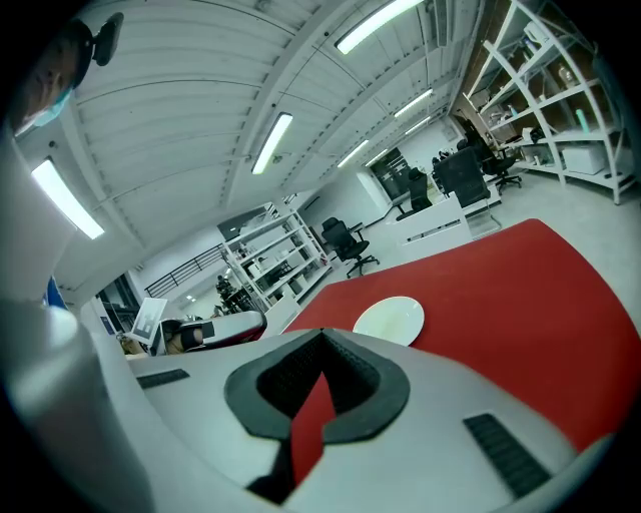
> Please compare the spot at (221,337) and the spot at (408,356) and say which is nearer to the camera.
The spot at (408,356)
> Quick one: depth of the spot at (330,227)? In cm, please.
280.0 centimeters
> How distant is the spot at (408,356) from the spot at (221,337)? In cm, please.
16.6 centimeters
> distance from camera to the spot at (336,239)? In cm, please.
277.3 centimeters
> Camera-to-spot at (451,202) range? In cm, please.
51.4 centimeters
> Okay, the spot at (335,223) versus the spot at (450,210): which one's closer to the camera?
The spot at (450,210)
> How far off is the spot at (335,223) from the spot at (451,202)? In cm, please.
234.1 centimeters
